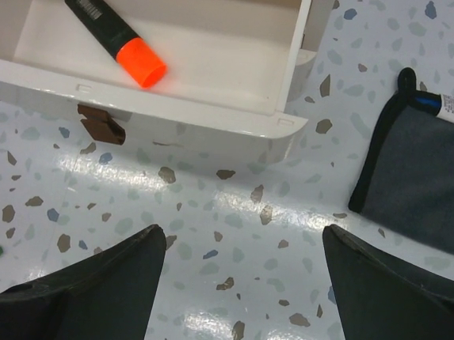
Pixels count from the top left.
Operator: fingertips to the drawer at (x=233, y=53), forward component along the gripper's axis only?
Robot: Close to 16.9 centimeters.
